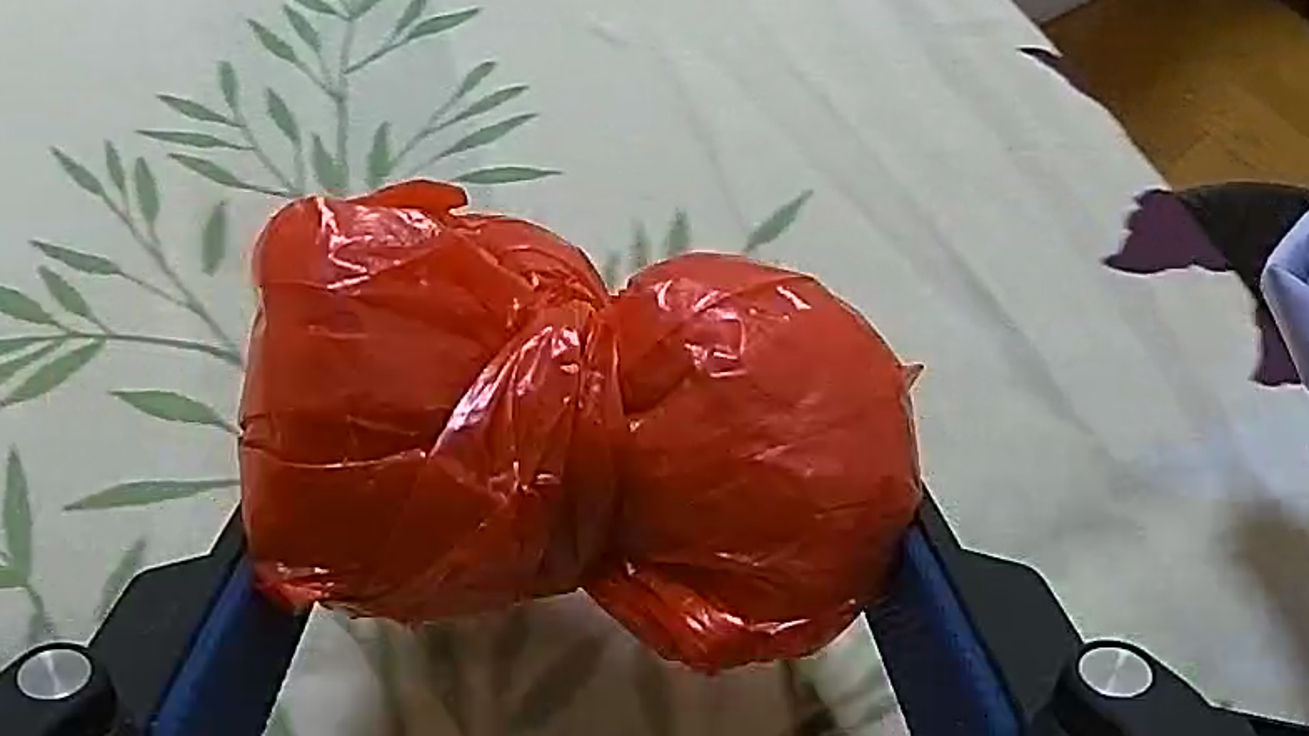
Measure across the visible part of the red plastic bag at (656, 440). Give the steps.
Actual size ≈ 6.6 cm
Endpoints: (247, 375), (918, 482)
Apparent size = √((918 − 247)² + (482 − 375)²) = 679 px
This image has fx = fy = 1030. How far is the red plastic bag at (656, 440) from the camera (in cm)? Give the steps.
Distance = focal length × actual size / apparent size = 1030 × 6.6 / 679 = 10.0 cm
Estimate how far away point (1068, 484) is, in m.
0.169
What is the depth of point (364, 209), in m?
0.101
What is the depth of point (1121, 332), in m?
0.196
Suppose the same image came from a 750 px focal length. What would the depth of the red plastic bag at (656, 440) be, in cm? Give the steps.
Distance = focal length × actual size / apparent size = 750 × 6.6 / 679 = 7.3 cm
